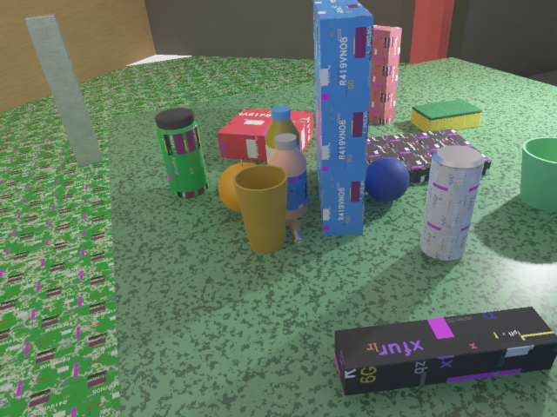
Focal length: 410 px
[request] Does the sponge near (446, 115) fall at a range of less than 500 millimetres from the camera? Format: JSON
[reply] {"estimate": false}
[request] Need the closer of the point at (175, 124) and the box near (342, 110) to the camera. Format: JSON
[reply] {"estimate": "box near (342, 110)"}
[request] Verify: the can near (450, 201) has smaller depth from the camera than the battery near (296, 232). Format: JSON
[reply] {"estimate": true}
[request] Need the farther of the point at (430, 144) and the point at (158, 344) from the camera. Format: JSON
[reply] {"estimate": "point at (430, 144)"}
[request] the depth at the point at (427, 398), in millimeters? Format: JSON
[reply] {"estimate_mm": 359}
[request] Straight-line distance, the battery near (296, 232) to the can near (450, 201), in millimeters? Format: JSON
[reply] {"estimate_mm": 196}
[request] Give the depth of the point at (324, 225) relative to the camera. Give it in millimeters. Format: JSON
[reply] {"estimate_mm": 556}
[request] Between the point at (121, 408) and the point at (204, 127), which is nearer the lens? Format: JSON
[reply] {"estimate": "point at (121, 408)"}
